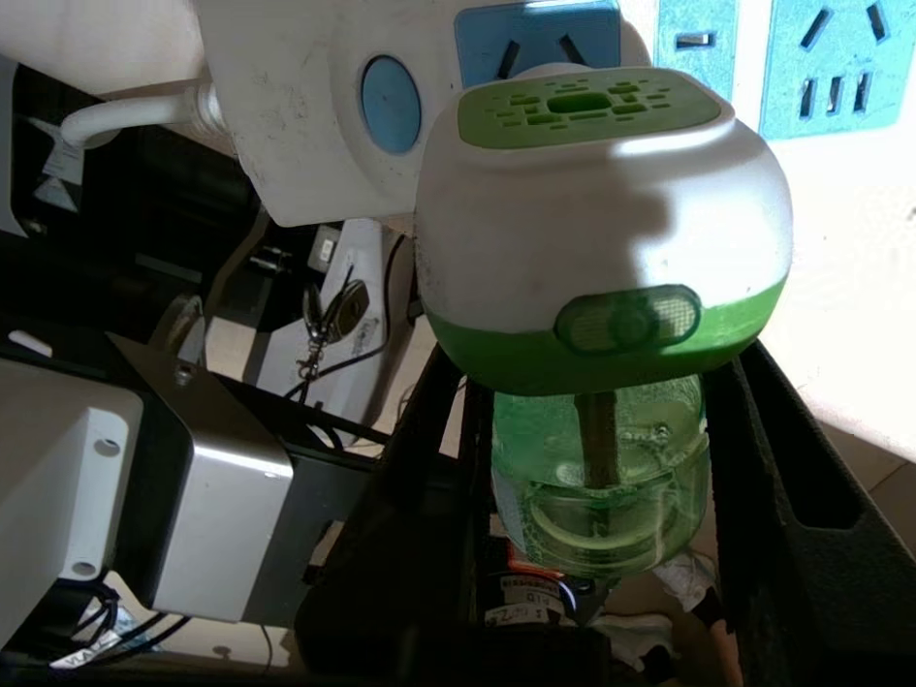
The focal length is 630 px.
> What's the physical length of the blue button?
1 inch
> How far into the scene is the blue button, counting from the camera?
6 inches
